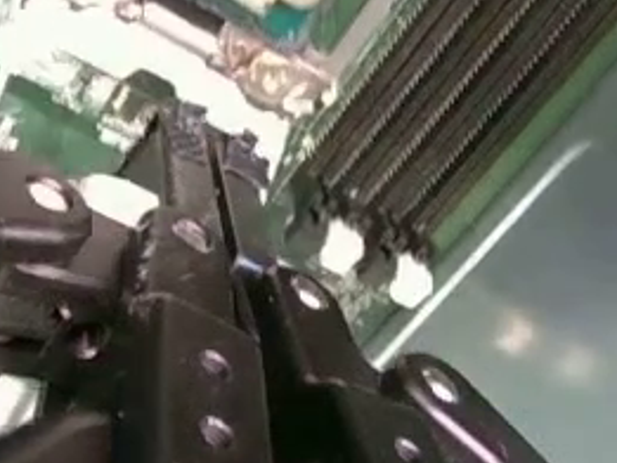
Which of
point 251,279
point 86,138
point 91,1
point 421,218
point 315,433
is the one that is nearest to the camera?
point 315,433

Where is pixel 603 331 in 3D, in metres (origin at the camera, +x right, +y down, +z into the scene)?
(0.057, 0.020, 0.198)

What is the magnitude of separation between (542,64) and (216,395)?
0.502 feet

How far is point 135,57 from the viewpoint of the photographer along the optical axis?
19.0 cm

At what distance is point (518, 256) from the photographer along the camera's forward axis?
22.8 cm

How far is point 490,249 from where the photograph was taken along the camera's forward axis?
0.774 feet

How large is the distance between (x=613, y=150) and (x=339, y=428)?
0.14m

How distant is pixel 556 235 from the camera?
221mm

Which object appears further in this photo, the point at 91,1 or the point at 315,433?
the point at 91,1

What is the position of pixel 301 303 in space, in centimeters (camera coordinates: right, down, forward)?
(-0.1, 0.9, 12.6)

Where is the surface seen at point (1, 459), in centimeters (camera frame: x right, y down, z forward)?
(-2.5, 1.9, 7.3)

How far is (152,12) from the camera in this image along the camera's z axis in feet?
0.62

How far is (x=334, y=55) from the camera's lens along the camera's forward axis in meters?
0.21

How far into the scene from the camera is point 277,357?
114 millimetres

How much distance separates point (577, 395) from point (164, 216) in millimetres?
108

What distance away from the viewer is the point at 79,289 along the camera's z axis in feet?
0.35

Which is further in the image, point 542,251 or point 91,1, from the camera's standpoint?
point 542,251

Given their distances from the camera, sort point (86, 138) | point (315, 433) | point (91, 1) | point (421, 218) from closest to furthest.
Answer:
1. point (315, 433)
2. point (91, 1)
3. point (86, 138)
4. point (421, 218)

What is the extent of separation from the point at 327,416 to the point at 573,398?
0.11m

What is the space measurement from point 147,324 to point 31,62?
12.0cm

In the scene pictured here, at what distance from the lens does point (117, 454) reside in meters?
0.08

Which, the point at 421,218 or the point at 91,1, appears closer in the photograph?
the point at 91,1

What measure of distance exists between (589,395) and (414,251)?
0.171ft
